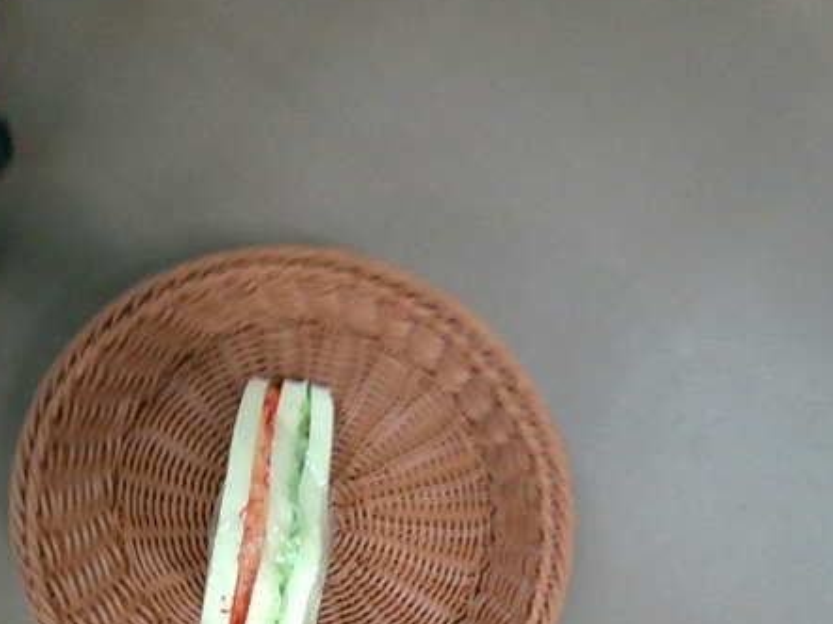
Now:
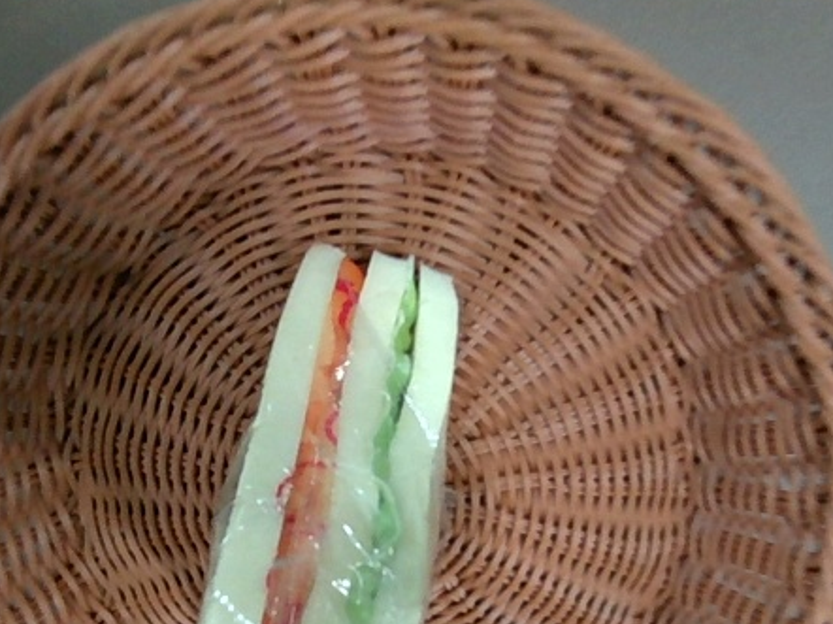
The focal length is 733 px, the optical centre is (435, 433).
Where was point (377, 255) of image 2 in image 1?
[287, 382]
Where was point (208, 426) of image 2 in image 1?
[199, 487]
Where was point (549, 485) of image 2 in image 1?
[401, 501]
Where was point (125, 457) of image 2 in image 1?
[151, 511]
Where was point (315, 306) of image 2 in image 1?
[253, 415]
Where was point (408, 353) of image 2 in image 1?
[305, 436]
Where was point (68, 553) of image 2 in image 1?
[120, 573]
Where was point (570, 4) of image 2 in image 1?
[384, 228]
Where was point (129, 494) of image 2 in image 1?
[155, 533]
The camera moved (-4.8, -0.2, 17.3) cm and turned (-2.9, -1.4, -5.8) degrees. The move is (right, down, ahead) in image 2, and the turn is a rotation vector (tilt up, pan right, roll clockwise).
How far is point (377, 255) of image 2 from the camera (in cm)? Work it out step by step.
In image 1: (287, 382)
Lens distortion: small
Without the rotation = (287, 382) rotated by (2.9, 1.4, 5.8) degrees = (313, 331)
Disparity in y = 331 - 255 = 76 px
Pixels from centre = 331 - 433 = -102 px
Depth = (focal length × move down - pixels from centre × move ahead) / disparity = (733 × (-0.2) - (-102) × 17.3) / 76 = (-146.6 - (-1764.6)) / 76 = 1618 / 76 = 21.3 cm
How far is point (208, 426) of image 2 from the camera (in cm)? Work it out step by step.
In image 1: (199, 487)
Lens distortion: small
Without the rotation = (199, 487) rotated by (2.9, 1.4, 5.8) degrees = (217, 427)
Disparity in x = 217 - 208 = 9 px, too small to triangulate
Depth ≈ 25.3 cm
